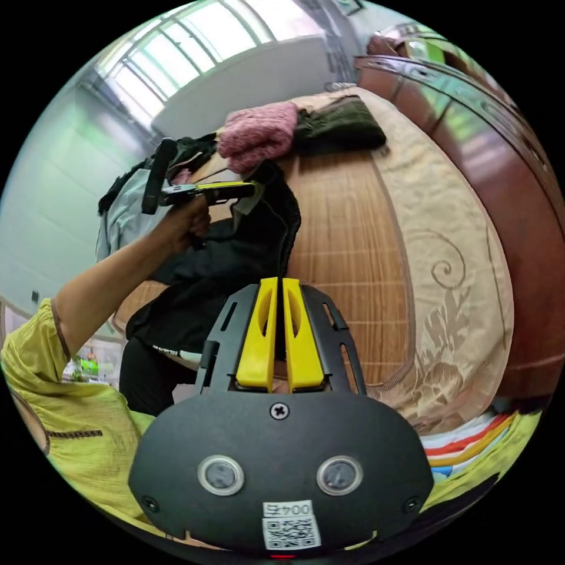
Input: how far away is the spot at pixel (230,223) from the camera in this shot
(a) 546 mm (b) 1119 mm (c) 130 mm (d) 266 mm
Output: (a)
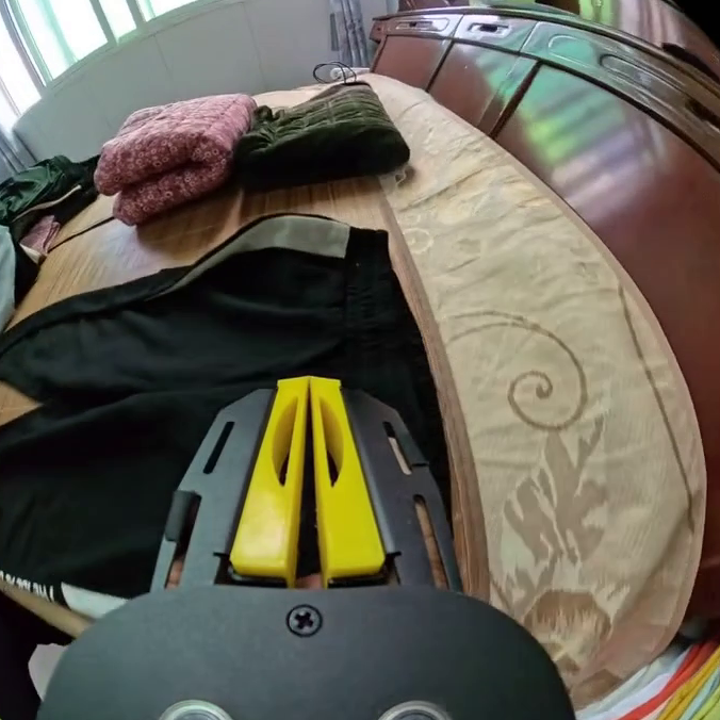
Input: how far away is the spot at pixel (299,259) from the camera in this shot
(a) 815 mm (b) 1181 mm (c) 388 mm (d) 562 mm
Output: (c)
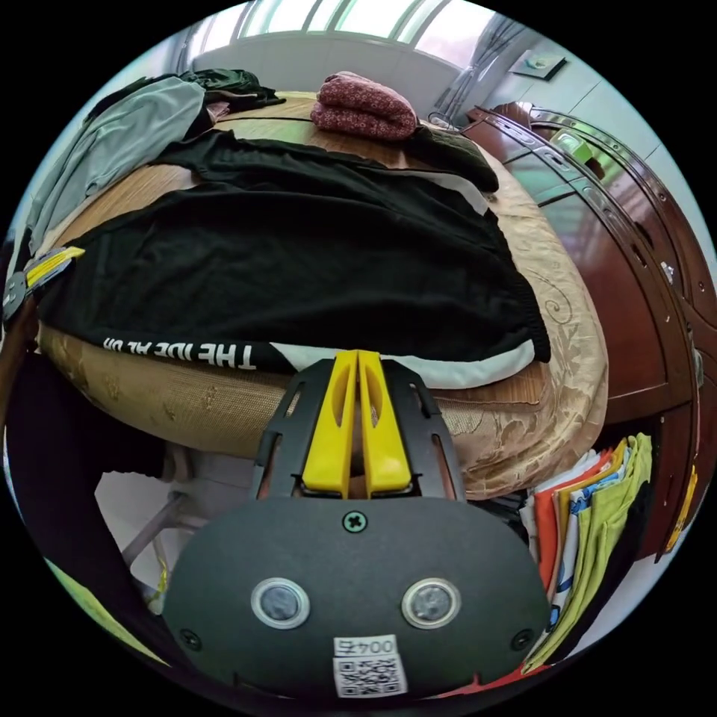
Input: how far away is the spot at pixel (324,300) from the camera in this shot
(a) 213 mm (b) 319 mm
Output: (a)
